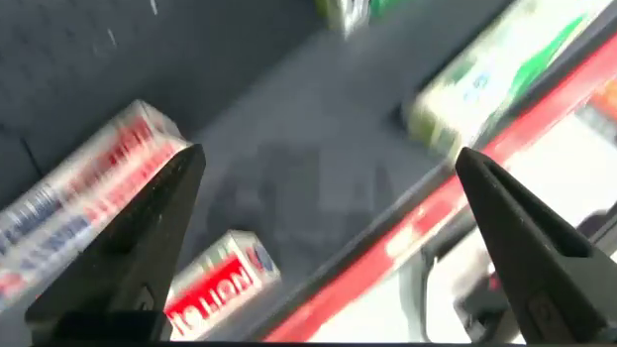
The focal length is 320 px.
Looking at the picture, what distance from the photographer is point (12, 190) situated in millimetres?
259

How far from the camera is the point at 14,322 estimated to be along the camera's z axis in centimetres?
23.5

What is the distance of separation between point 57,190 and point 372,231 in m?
0.215

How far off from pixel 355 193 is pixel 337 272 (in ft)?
0.179

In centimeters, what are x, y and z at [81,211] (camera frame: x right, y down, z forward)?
(-15.8, 2.7, 22.2)

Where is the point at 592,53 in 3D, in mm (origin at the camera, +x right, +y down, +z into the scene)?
(188, -79, 214)

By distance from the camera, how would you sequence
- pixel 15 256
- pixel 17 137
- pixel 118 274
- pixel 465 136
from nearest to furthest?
pixel 118 274 < pixel 465 136 < pixel 15 256 < pixel 17 137

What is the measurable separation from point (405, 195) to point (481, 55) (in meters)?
0.095

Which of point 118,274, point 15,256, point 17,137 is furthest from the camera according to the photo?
point 17,137

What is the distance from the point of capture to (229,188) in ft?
0.795

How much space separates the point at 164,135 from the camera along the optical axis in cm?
22.8

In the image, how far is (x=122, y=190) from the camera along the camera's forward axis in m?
0.232

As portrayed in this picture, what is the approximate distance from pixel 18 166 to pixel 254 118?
200 millimetres

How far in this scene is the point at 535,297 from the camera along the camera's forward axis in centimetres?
8.3

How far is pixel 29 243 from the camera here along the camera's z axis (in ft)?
0.703

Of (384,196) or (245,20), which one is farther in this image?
(245,20)

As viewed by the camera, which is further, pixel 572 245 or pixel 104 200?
pixel 104 200

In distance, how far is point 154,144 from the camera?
0.719ft

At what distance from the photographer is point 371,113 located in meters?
0.238

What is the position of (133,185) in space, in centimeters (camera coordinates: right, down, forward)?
(-12.9, 0.9, 23.6)

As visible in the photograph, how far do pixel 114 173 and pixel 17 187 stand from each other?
0.386 feet

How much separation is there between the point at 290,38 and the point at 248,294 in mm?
198

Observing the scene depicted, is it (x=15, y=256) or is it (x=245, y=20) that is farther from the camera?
(x=245, y=20)
